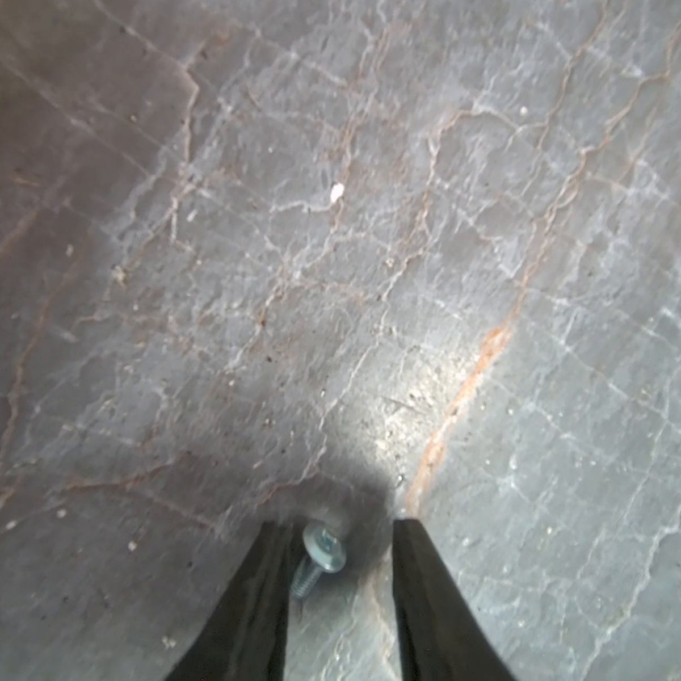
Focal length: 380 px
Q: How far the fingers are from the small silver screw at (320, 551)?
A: around 4 millimeters
